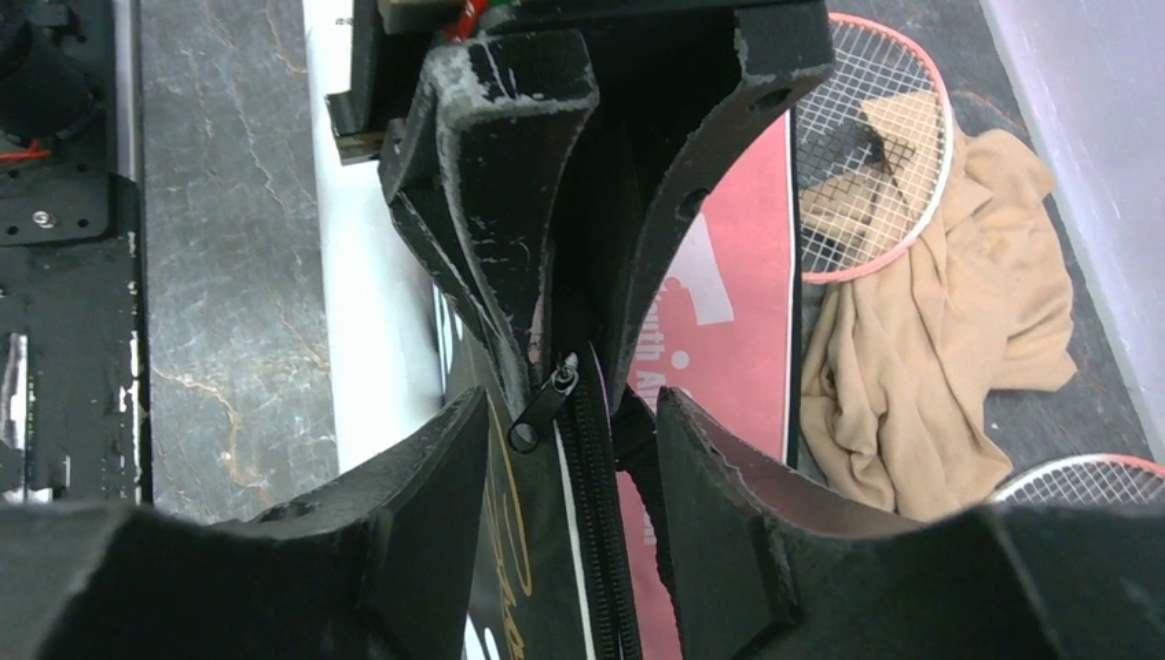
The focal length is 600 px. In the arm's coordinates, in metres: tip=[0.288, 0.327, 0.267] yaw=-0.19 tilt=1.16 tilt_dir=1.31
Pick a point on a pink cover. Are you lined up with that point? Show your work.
Pink cover: at (713, 347)
Where the gripper would land if it went straight down: (569, 403)
Offset right in the picture ~ 0.123 m
Offset up in the picture ~ 0.069 m
Picture right, in the arm's axes = (cos(yaw), sin(yaw)) = (cos(-0.19), sin(-0.19)) = (0.982, -0.189)
Picture up, in the arm's axes = (-sin(yaw), cos(yaw)) = (0.189, 0.982)
Move = offset right * picture right + offset up * picture up = 0.123 * (0.982, -0.189) + 0.069 * (0.189, 0.982) = (0.134, 0.045) m
New position = tip + move = (0.288, 0.327) + (0.134, 0.045) = (0.422, 0.372) m
Distance to move = sqrt(0.134**2 + 0.045**2) = 0.141 m
Lined up (within 0.02 m)? 0.141 >= 0.02, so no
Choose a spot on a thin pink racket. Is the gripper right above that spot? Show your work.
Thin pink racket: at (875, 120)
Where the gripper would land if it went straight down: (569, 403)
Offset right in the picture ~ 0.263 m
Offset up in the picture ~ 0.252 m
Picture right, in the arm's axes = (cos(yaw), sin(yaw)) = (cos(-0.19), sin(-0.19)) = (0.982, -0.189)
Picture up, in the arm's axes = (-sin(yaw), cos(yaw)) = (0.189, 0.982)
Move = offset right * picture right + offset up * picture up = 0.263 * (0.982, -0.189) + 0.252 * (0.189, 0.982) = (0.306, 0.198) m
New position = tip + move = (0.288, 0.327) + (0.306, 0.198) = (0.594, 0.525) m
Distance to move = sqrt(0.306**2 + 0.198**2) = 0.364 m
Lined up (within 0.02 m)? 0.364 >= 0.02, so no
